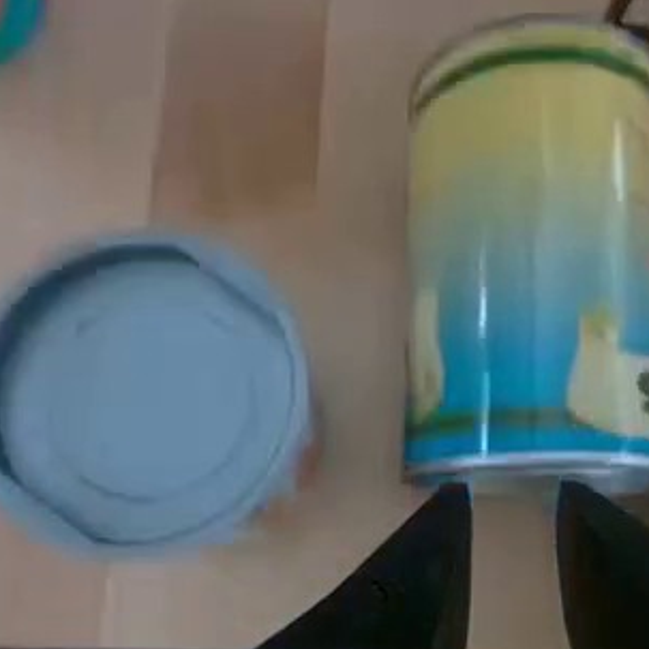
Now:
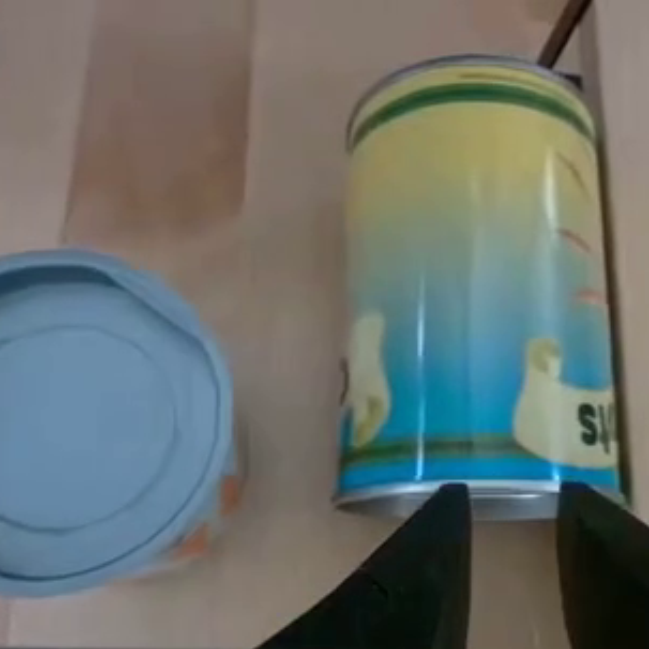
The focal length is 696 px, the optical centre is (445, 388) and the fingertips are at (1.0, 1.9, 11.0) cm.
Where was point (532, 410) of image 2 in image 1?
[588, 381]
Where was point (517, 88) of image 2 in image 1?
[579, 48]
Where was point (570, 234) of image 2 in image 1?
[635, 195]
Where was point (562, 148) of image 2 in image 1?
[627, 107]
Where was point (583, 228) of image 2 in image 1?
out of view
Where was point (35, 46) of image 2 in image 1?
[119, 39]
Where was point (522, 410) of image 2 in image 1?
[576, 382]
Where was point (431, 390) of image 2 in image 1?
[495, 361]
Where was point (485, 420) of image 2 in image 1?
[546, 392]
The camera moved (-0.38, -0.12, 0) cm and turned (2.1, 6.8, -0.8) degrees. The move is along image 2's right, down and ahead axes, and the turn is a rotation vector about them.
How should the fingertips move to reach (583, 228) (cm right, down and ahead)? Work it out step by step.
In image 1: out of view, so can't triangulate
Estimated depth ≈ 16.0 cm
Right of the camera = (x - centre x) * depth / focal length = (583 - 445) * 16.0 / 696 = 3.2 cm
Down from the camera = (y - centre y) * depth / focal length = (228 - 388) * 16.0 / 696 = -3.7 cm
From the fingertips = (right, down, depth) - fingertips = (3.2, -3.7, 16.0) - (1.0, 1.9, 11.0) = (2.2, -5.6, 5.0) cm
Between the fingers? no
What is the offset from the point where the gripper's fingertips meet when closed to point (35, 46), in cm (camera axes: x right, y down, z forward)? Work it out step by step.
In image 1: (119, 39)
Lens distortion: small, but there's too little parallax to triangulate reliably
Estimated depth ≈ 20.8 cm
Right of the camera ≈ -12.4 cm
Down from the camera ≈ -10.4 cm
From the fingertips = (right, down, depth) - fingertips = (-12.4, -10.4, 20.8) - (1.0, 1.9, 11.0) = (-13.4, -12.3, 9.8) cm
Between the fingers? no
